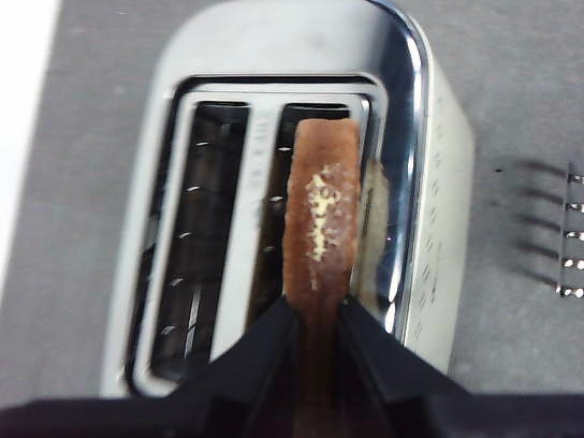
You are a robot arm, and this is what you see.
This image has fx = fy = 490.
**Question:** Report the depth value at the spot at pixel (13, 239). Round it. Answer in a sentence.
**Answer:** The depth of the spot at pixel (13, 239) is 0.60 m.

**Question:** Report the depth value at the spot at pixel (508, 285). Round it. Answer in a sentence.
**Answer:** The depth of the spot at pixel (508, 285) is 0.34 m.

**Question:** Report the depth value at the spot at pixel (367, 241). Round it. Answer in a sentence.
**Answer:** The depth of the spot at pixel (367, 241) is 0.21 m.

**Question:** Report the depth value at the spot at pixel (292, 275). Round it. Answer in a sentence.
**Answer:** The depth of the spot at pixel (292, 275) is 0.11 m.

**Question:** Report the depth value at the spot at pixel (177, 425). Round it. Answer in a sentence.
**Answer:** The depth of the spot at pixel (177, 425) is 0.06 m.

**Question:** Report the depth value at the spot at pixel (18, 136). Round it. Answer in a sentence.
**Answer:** The depth of the spot at pixel (18, 136) is 0.59 m.

